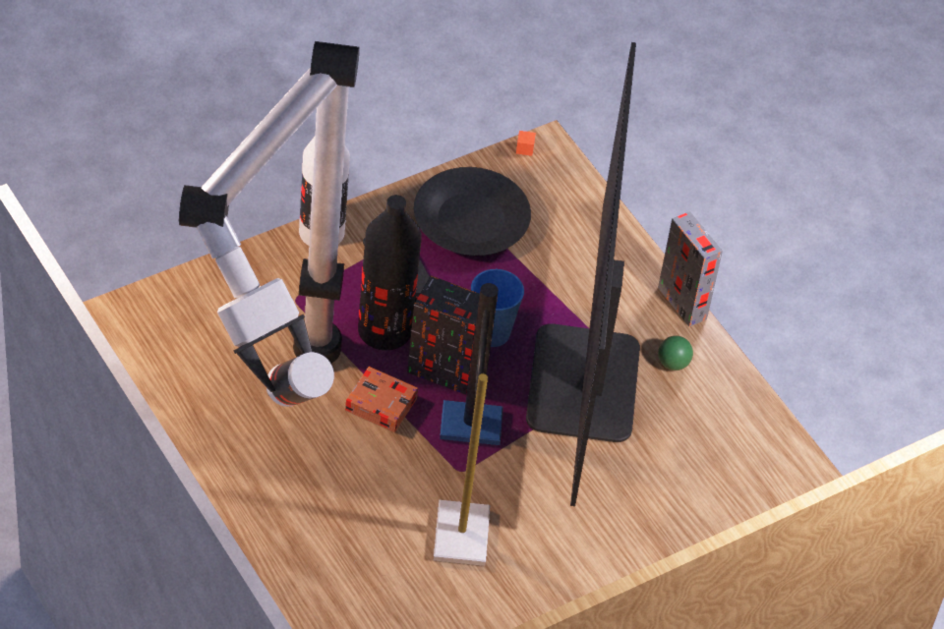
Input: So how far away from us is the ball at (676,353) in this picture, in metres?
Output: Approx. 4.63 m
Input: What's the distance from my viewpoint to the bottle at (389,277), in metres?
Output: Approx. 4.51 m
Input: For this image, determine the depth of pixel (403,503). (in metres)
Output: Approx. 4.46 m
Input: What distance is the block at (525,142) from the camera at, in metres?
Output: Approx. 4.92 m
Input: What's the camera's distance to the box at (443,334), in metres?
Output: Approx. 4.51 m
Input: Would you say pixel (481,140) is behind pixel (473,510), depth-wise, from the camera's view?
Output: Yes
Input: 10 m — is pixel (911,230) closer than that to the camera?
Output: Yes
